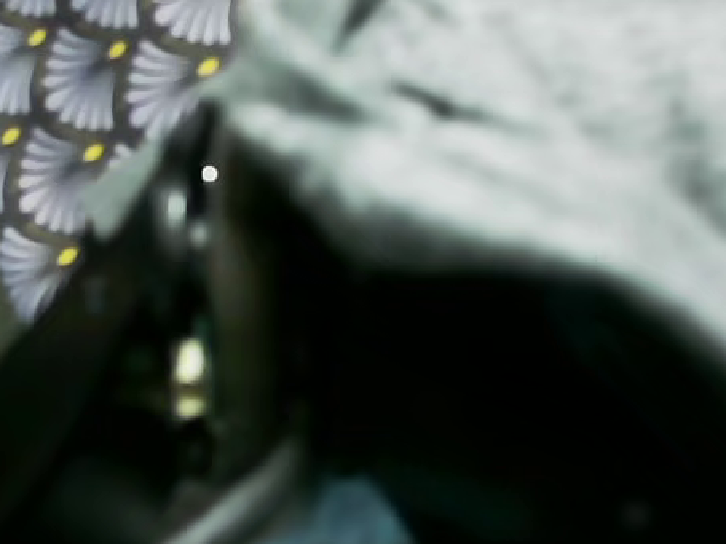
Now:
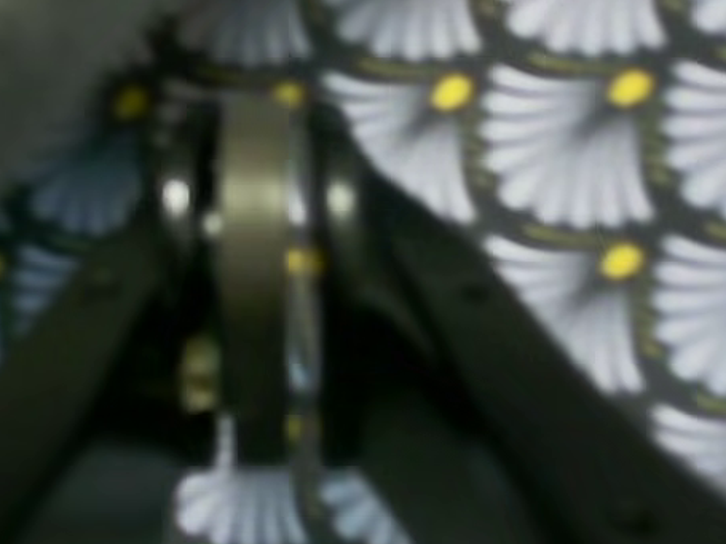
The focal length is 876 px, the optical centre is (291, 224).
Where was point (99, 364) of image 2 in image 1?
on the gripper
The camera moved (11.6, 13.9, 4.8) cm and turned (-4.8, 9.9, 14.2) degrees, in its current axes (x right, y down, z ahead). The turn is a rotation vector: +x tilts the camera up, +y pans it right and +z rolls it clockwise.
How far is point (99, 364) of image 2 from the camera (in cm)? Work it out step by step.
Match in image 1: it moves with the camera, so can't triangulate
Depth by eye ~ 7.4 cm
